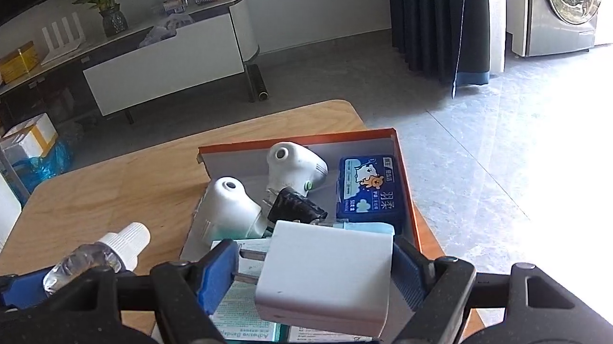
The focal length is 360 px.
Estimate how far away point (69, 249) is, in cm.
36.0
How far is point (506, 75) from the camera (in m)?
1.300
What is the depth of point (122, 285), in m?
0.083
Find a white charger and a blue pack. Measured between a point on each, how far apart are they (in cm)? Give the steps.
White charger: at (325, 278), depth ~ 10.8 cm
Blue pack: at (370, 192), depth ~ 31.1 cm
Difference across the image ~ 4.9 cm
Depth difference = 31.1 - 10.8 = 20.3 cm
Straight-line distance = sqrt(difference across the image**2 + depth difference**2) = sqrt(4.9**2 + 20.3**2) = 20.9 cm
